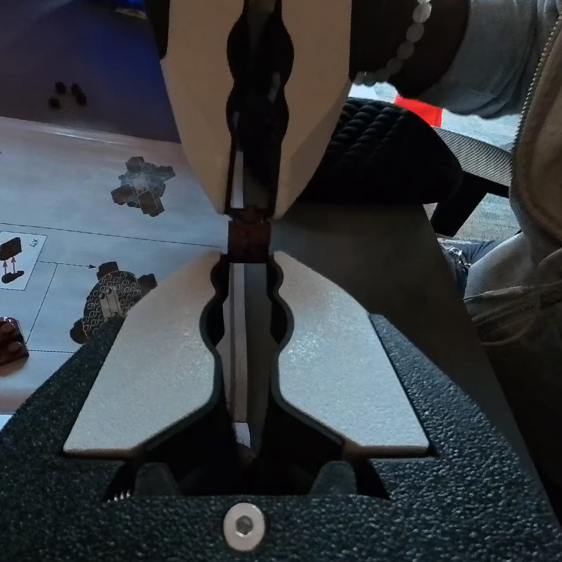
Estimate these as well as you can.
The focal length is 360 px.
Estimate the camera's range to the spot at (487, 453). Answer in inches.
2.6 in
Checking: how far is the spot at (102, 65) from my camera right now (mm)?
299 mm
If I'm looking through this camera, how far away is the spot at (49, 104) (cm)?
24.9 cm
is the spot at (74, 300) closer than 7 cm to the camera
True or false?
false
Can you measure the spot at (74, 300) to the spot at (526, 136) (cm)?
27.9 cm
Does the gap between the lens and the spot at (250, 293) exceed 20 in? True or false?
false
